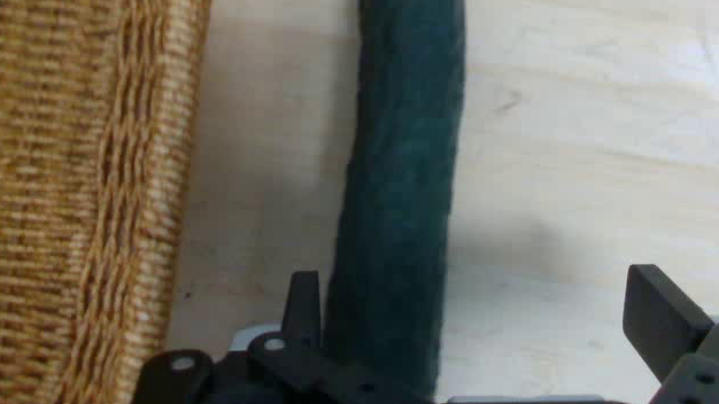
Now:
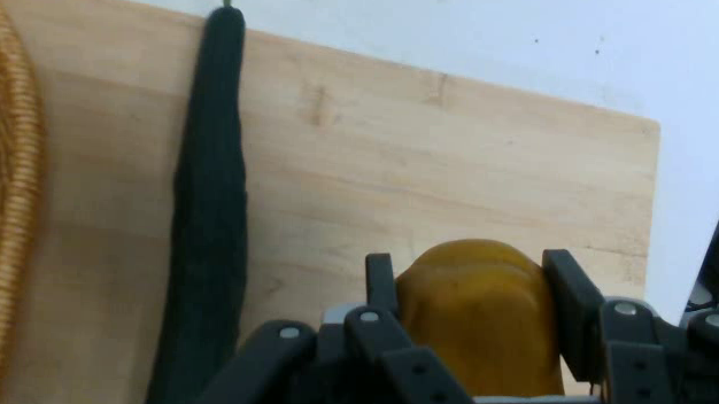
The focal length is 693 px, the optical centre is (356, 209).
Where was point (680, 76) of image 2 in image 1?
out of view
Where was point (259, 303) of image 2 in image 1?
[487, 124]
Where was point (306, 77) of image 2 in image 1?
out of view
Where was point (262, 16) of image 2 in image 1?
out of view
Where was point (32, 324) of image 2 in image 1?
[201, 153]
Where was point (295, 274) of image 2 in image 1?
[538, 84]
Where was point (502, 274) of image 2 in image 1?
out of view
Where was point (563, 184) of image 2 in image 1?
out of view
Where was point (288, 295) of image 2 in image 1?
[530, 112]
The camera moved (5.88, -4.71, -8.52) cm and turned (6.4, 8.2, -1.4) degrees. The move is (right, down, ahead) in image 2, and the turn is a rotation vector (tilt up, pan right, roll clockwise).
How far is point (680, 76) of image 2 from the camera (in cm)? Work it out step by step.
In image 1: out of view, so can't triangulate
Depth ≈ 40.4 cm
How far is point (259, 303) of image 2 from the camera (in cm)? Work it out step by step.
In image 1: (487, 124)
Lens distortion: small
Without the rotation = (487, 124) rotated by (-6.4, -8.2, 1.4) degrees = (387, 205)
Disparity in x = 387 - 259 = 128 px
Pixels from centre = 387 - 356 = 31 px
Depth = (focal length × move right - pixels from centre × move ahead) / disparity = (693 × 5.88 - 31 × (-8.52)) / 128 = (4074.84 - (-264.12)) / 128 = 4338.96 / 128 = 33.9 cm
